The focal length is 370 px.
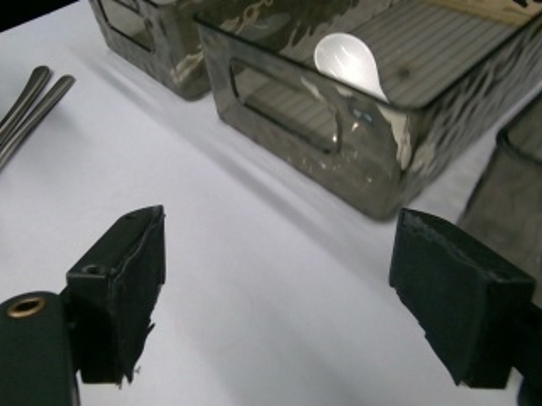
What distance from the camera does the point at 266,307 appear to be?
0.181 metres

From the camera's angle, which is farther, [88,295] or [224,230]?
[224,230]

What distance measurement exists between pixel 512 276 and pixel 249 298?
132 millimetres

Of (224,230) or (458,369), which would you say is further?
(224,230)

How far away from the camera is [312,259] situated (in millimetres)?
195

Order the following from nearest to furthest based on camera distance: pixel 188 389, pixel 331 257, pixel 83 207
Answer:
pixel 188 389 < pixel 331 257 < pixel 83 207

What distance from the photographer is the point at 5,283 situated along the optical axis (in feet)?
0.659

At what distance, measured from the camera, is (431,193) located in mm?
216

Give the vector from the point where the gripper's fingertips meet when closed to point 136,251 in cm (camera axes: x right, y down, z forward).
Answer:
(-2.8, 0.4, -3.8)

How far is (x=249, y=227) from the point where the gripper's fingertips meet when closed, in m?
0.100

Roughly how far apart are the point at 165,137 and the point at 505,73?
8.36 inches

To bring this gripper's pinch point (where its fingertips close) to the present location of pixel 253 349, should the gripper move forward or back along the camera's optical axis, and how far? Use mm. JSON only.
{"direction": "forward", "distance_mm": 56}

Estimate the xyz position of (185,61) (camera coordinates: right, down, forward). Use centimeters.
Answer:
(-6.3, -10.4, 26.6)

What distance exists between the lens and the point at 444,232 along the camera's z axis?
0.278 ft

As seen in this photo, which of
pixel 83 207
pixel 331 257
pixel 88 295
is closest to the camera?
pixel 88 295

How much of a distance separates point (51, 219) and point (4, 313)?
0.196m

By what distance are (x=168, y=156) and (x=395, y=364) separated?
0.615 ft

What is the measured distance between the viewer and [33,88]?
32.0cm

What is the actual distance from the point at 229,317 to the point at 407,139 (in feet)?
0.376

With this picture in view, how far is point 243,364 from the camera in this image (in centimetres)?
16.5

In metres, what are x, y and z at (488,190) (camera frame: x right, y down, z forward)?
(0.084, -0.005, 0.149)

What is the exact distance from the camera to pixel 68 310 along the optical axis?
63 millimetres

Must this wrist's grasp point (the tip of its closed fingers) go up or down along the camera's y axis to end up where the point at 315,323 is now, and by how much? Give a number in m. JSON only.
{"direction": "down", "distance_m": 0.050}

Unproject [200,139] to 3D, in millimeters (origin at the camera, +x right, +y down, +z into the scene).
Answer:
(-51, -46, 264)

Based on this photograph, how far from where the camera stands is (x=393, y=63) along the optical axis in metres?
0.300

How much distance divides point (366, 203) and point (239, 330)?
0.093 meters

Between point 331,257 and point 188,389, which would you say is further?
point 331,257
